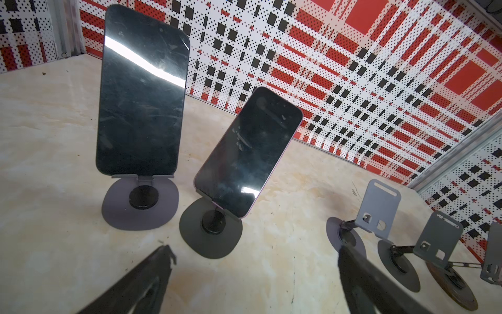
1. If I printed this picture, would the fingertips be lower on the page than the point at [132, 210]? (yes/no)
Yes.
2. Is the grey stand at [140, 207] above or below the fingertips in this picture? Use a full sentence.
The grey stand at [140, 207] appears above the fingertips in the picture.
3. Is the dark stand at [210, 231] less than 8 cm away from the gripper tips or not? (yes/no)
No.
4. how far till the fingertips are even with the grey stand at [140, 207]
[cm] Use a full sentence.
Along where the gripper points, the separation between its tips and the grey stand at [140, 207] is 11.0 cm.
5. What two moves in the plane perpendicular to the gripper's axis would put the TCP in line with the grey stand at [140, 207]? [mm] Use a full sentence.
It's 140 mm to the left and 64 mm down in the gripper's frame.
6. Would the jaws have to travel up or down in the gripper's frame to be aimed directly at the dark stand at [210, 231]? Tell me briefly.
The gripper should go down.
